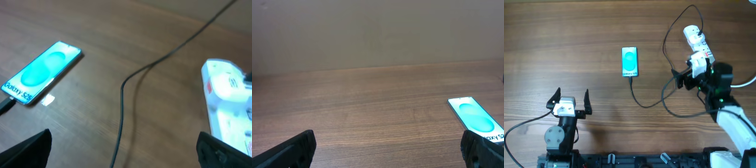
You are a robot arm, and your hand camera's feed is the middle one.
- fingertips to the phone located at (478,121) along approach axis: 185 millimeters
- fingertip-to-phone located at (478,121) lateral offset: right: 191 millimeters
